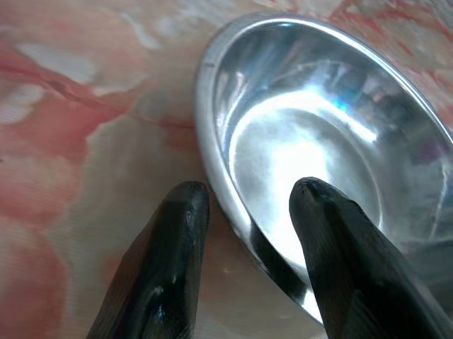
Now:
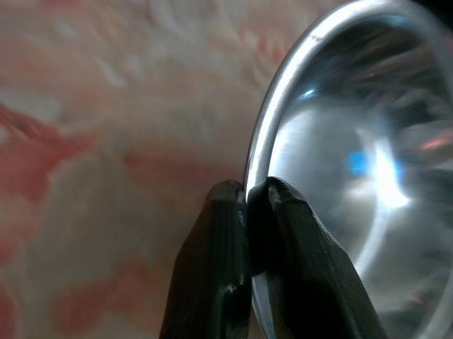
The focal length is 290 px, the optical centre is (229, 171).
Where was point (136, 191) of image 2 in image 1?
[176, 156]
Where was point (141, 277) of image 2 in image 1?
hidden
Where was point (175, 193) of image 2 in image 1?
hidden
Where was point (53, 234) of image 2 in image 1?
[96, 197]
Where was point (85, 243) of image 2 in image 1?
[129, 207]
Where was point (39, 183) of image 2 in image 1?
[78, 144]
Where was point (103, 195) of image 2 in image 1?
[143, 159]
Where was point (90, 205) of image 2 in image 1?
[131, 168]
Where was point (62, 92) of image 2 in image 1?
[95, 52]
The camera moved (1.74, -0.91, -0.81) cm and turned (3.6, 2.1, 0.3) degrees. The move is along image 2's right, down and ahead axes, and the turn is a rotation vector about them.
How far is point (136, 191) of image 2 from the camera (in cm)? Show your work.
In image 1: (176, 156)
Lens distortion: small
Without the rotation = (176, 156) rotated by (-3.6, -2.1, -0.3) degrees = (165, 175)
Parallax in x = 165 - 136 = 29 px
Pixels from centre = 165 - 229 = -64 px
Depth = (focal length * move right - pixels from centre * move ahead) / parallax = (290 * 1.74 - (-64) * (-0.81)) / 29 = (504.6 - 51.84) / 29 = 452.76 / 29 = 15.6 cm
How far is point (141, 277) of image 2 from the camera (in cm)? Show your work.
In image 1: hidden, so can't triangulate
Depth ~ 13.6 cm
